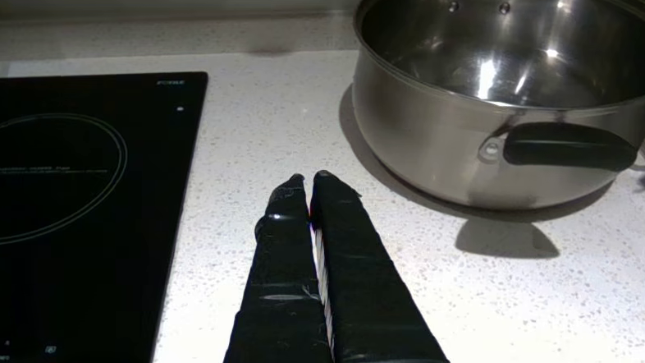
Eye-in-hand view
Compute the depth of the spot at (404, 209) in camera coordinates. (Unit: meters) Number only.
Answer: 0.392
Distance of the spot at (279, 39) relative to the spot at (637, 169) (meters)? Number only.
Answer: 0.342
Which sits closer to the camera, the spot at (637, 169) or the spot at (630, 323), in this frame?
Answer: spot at (630, 323)
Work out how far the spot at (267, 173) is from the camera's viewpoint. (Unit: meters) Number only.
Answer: 0.419
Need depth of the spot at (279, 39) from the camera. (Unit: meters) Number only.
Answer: 0.556
